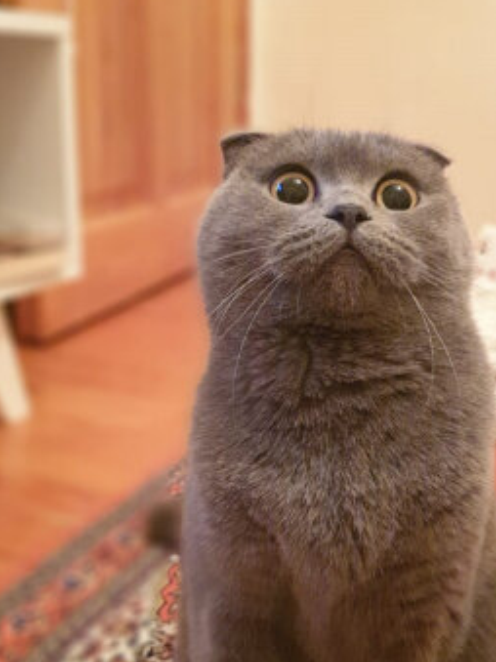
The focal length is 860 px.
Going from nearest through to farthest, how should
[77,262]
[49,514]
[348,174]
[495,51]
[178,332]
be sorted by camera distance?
[348,174] → [495,51] → [178,332] → [49,514] → [77,262]

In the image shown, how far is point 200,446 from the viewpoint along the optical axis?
1.41 ft

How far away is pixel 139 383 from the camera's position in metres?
1.63

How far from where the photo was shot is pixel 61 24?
1.39 meters

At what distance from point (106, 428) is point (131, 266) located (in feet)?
1.89

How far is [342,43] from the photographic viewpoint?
0.56 m

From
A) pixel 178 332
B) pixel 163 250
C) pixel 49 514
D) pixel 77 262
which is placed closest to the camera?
pixel 178 332

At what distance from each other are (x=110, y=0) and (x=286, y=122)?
167 centimetres

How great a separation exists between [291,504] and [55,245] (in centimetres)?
115

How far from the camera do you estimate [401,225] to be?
38 centimetres

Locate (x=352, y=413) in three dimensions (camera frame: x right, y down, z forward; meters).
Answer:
(0.05, 0.04, 0.40)

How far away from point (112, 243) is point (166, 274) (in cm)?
62

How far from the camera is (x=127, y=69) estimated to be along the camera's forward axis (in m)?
2.10

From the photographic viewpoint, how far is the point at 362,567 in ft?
1.32

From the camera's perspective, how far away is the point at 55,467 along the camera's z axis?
1377 mm

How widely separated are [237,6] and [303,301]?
0.61 meters

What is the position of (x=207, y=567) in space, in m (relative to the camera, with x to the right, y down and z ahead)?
(-0.02, 0.12, 0.43)

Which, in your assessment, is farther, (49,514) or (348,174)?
(49,514)

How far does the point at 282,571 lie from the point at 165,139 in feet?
6.10

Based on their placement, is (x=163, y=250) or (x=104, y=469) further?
(x=163, y=250)

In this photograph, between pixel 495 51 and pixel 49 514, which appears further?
pixel 49 514

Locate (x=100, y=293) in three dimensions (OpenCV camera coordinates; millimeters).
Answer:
(-341, -85, 2018)

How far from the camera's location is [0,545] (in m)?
1.15
